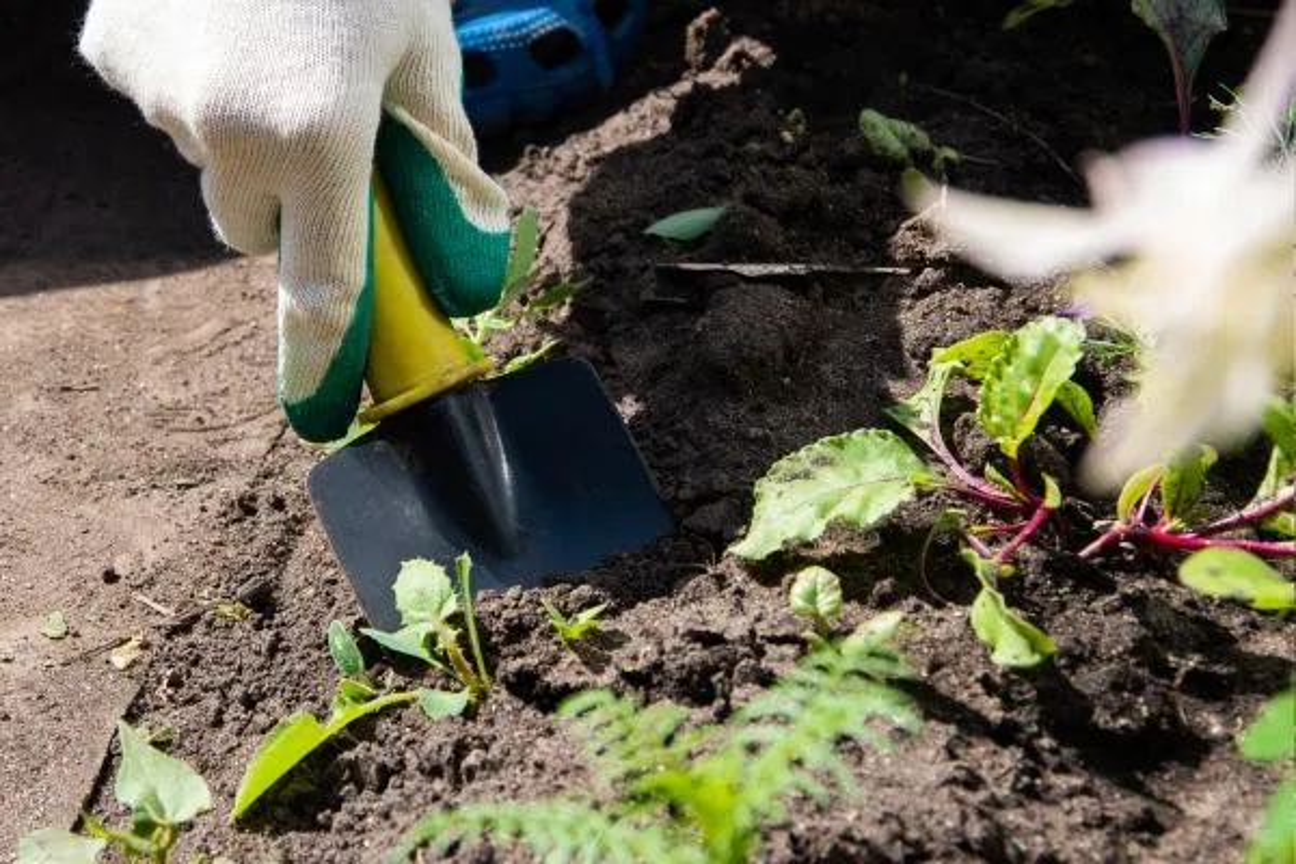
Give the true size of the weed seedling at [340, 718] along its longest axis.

3.1 in

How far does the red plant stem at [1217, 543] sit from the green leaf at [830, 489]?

4.0 in

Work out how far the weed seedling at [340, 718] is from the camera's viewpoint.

23.8 in

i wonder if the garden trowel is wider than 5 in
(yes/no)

no

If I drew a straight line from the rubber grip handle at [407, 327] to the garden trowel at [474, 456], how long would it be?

1.7 in

